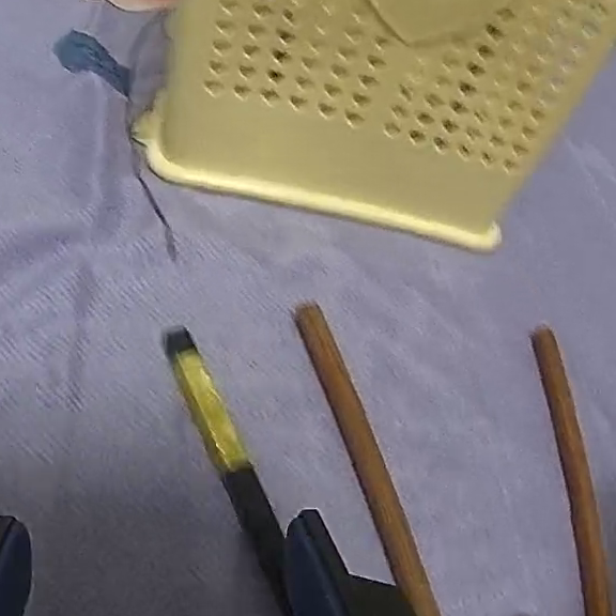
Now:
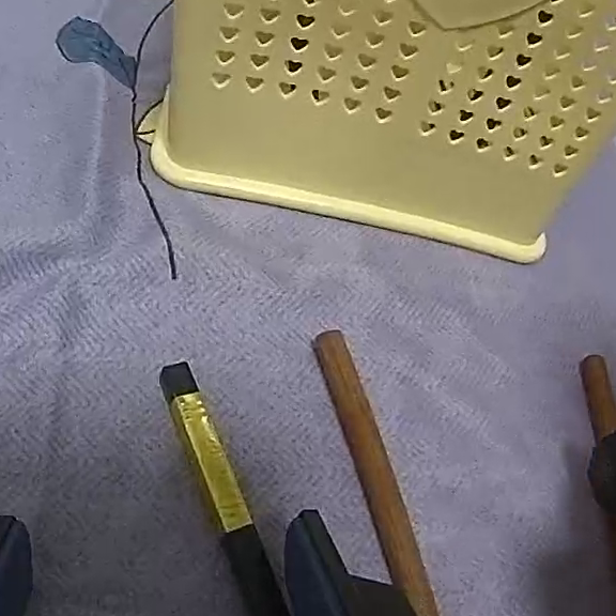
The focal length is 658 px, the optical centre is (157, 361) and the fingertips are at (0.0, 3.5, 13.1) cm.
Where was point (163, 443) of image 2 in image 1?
[167, 394]
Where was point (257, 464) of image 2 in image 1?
[248, 413]
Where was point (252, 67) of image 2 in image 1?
[240, 77]
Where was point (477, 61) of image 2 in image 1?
[435, 71]
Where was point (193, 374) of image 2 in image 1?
[192, 338]
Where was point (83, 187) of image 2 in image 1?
[88, 180]
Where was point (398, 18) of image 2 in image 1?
[367, 35]
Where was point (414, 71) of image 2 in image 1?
[380, 80]
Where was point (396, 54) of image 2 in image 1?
[364, 65]
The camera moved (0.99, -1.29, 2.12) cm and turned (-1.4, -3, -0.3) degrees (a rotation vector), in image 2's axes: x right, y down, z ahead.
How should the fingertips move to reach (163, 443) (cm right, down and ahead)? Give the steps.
In image 1: (167, 394)
Lens distortion: small
Corrected for the turn = (167, 394) rotated by (1.4, 3, 0.3) degrees = (201, 378)
Parallax in y = 378 − 443 = -65 px
Pixels from centre = 378 − 361 = 17 px
Depth = (focal length × move down − pixels from centre × move ahead) ÷ parallax = (658 × (-1.29) − 17 × 2.12) ÷ (-65) = (-848.82 − 36.04) ÷ (-65) = -884.86 ÷ (-65) = 13.6 cm
Right of the camera = (x − centre x) × depth ÷ focal length = (163 − 157) × 13.6 ÷ 658 = 0.1 cm
Down from the camera = (y − centre y) × depth ÷ focal length = (443 − 361) × 13.6 ÷ 658 = 1.7 cm
Offset = (right, down, depth) − fingertips = (0.1, 1.7, 13.6) − (0.0, 3.5, 13.1) = (0.1, -1.8, 0.5) cm
Between the fingers? maybe
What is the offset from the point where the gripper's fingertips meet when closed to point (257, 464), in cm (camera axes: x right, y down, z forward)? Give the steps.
In image 1: (248, 413)
Lens distortion: small
Corrected for the turn = (248, 413) rotated by (1.4, 3, 0.3) degrees = (283, 398)
Parallax in y = 398 − 464 = -66 px
Pixels from centre = 398 − 361 = 37 px
Depth = (focal length × move down − pixels from centre × move ahead) ÷ parallax = (658 × (-1.29) − 37 × 2.12) ÷ (-66) = (-848.82 − 78.44) ÷ (-66) = -927.26 ÷ (-66) = 14.0 cm
Right of the camera = (x − centre x) × depth ÷ focal length = (257 − 157) × 14.0 ÷ 658 = 2.1 cm
Down from the camera = (y − centre y) × depth ÷ focal length = (464 − 361) × 14.0 ÷ 658 = 2.2 cm
Offset = (right, down, depth) − fingertips = (2.1, 2.2, 14.0) − (0.0, 3.5, 13.1) = (2.1, -1.3, 0.9) cm
Between the fingers? maybe
